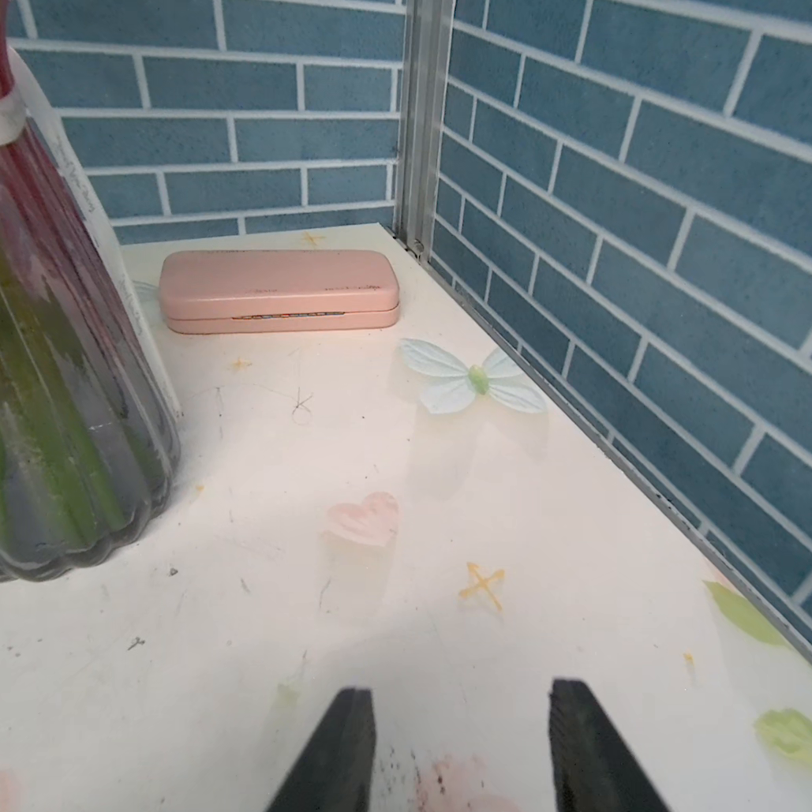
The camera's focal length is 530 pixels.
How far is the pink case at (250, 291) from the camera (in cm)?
36.7
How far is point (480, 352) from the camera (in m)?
0.414
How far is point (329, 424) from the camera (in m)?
0.330
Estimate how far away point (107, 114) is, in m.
0.417
